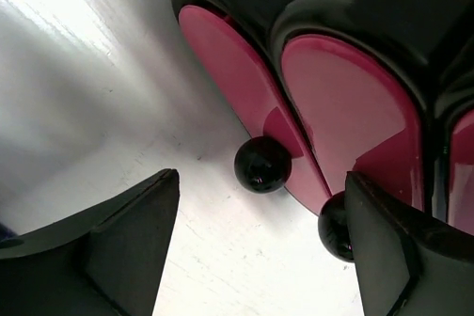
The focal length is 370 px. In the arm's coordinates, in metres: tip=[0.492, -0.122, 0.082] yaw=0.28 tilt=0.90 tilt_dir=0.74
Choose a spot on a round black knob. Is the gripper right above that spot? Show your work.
Round black knob: at (262, 161)
Going straight down, the gripper lands at: (168, 127)
Gap right in the picture ≈ 0.023 m
Gap up in the picture ≈ -0.013 m
Picture right, in the arm's axes = (cos(yaw), sin(yaw)) = (cos(0.28), sin(0.28)) = (0.961, 0.276)
Picture up, in the arm's axes = (-sin(yaw), cos(yaw)) = (-0.276, 0.961)
Move = gap right × picture right + gap up × picture up = 0.023 × (0.961, 0.276) + (-0.013) × (-0.276, 0.961) = (0.026, -0.006) m
Target = tip + move = (0.492, -0.122) + (0.026, -0.006) = (0.518, -0.128) m
Distance to move = √(0.026² + (-0.006)²) = 0.027 m
Lined up (within 0.02 m)? 0.027 ≥ 0.02, so no
